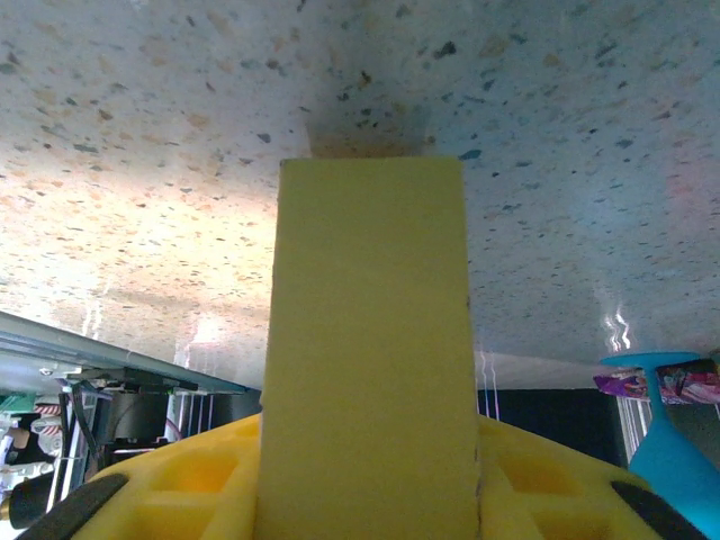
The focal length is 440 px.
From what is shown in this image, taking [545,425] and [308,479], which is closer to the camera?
[308,479]

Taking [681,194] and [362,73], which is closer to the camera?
[362,73]

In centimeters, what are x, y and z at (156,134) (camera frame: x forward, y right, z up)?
(8.0, -3.7, 2.5)

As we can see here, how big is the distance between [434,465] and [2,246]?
0.140 meters

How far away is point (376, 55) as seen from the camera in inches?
2.47

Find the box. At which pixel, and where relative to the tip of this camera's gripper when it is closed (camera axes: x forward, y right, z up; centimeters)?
[371, 339], offset (-2.6, 0.1, 2.4)

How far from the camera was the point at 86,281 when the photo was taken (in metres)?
0.163

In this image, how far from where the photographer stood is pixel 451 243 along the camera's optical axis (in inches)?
2.72

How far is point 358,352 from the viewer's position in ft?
0.218

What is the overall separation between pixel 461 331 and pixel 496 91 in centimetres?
3.9

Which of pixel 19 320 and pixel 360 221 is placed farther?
pixel 19 320

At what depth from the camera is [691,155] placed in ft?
0.285

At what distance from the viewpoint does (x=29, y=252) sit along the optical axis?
13.4 centimetres

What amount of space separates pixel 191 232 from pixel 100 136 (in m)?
0.044

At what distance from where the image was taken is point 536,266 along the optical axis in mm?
150

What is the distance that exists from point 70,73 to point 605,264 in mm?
155

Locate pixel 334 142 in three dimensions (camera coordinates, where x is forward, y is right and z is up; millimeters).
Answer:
(83, -5, 24)

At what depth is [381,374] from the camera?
65 mm
